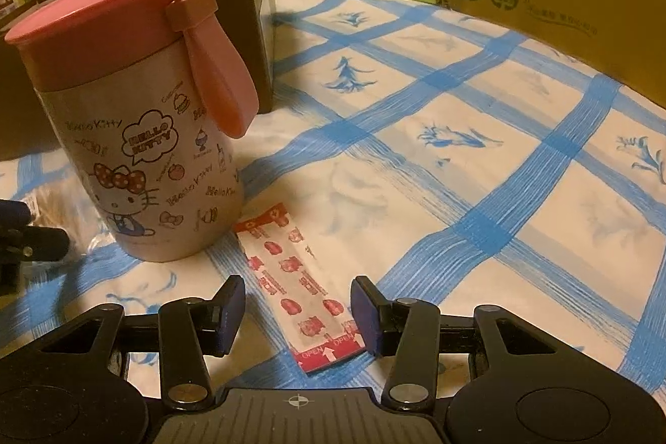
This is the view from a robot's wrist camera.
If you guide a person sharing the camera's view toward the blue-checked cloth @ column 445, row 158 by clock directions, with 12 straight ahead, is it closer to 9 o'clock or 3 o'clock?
3 o'clock

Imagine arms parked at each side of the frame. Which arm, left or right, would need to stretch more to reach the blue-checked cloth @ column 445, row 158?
Left

